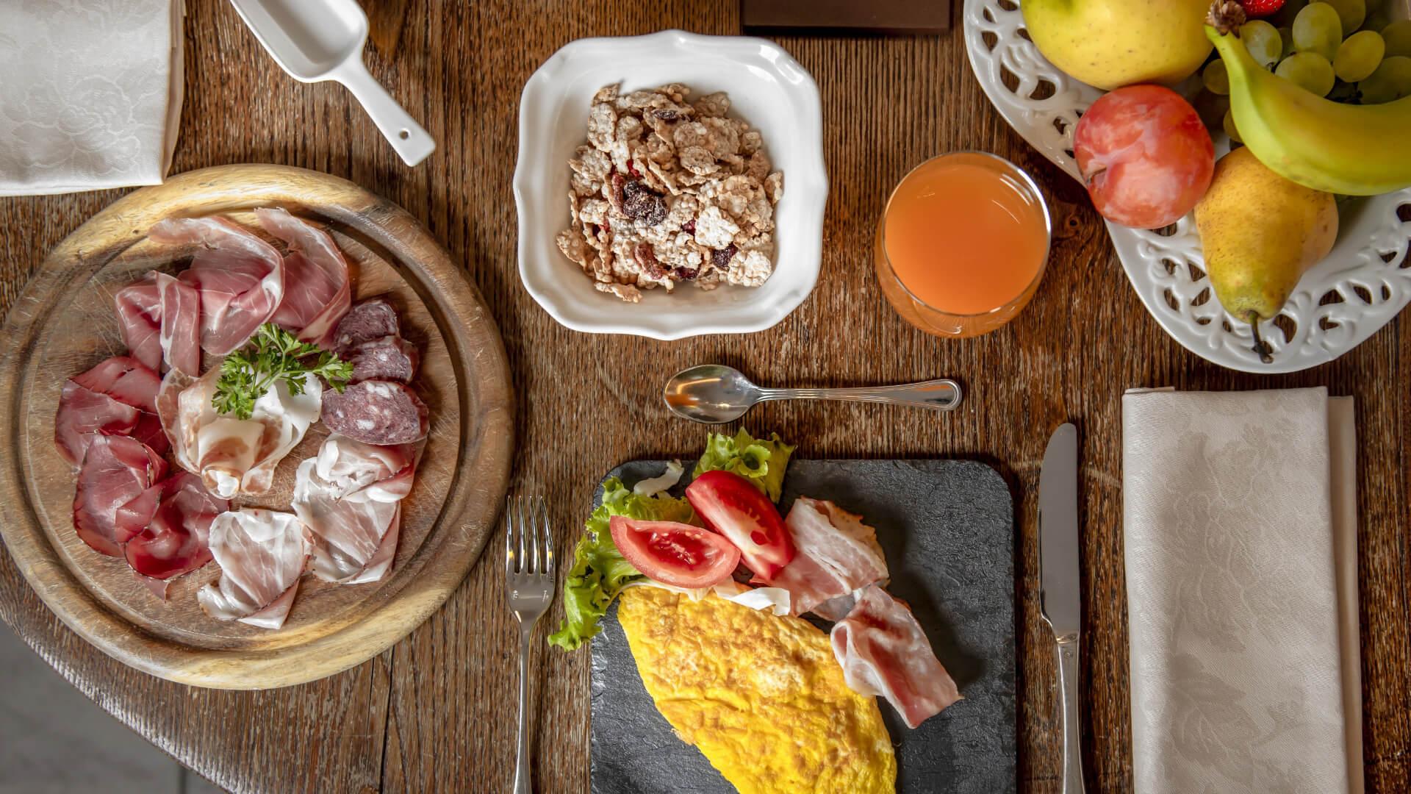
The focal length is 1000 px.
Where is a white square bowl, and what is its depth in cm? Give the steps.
Location: (749, 101)
Endpoints: (521, 225), (820, 129)
Size in pixels = sqrt((820 - 521)^2 + (225 - 129)^2) = 314 px
Actual size: about 14.1 cm
Depth = focal length * actual size / size in pixels = 1000 * 14.1 / 314 = 44.9 cm
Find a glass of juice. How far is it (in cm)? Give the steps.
Location: (963, 243)
Endpoints: (923, 329), (1002, 157)
Size in pixels = sqrt((1002 - 923)^2 + (329 - 157)^2) = 189 px
Actual size: about 8.6 cm
Depth = focal length * actual size / size in pixels = 1000 * 8.6 / 189 = 45.5 cm
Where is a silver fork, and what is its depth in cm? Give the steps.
Location: (528, 601)
Endpoints: (522, 793), (530, 499)
Size in pixels = sqrt((530 - 522)^2 + (793 - 499)^2) = 294 px
Actual size: about 14.1 cm
Depth = focal length * actual size / size in pixels = 1000 * 14.1 / 294 = 48.0 cm
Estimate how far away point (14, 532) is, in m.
0.48
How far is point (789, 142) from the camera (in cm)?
45.7
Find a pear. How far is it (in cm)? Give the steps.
Location: (1260, 234)
Endpoints: (1246, 147), (1266, 362)
Size in pixels = sqrt((1266 - 1246)^2 + (362 - 147)^2) = 216 px
Actual size: about 9.0 cm
Depth = focal length * actual size / size in pixels = 1000 * 9.0 / 216 = 41.7 cm
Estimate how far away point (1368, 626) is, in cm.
48.4
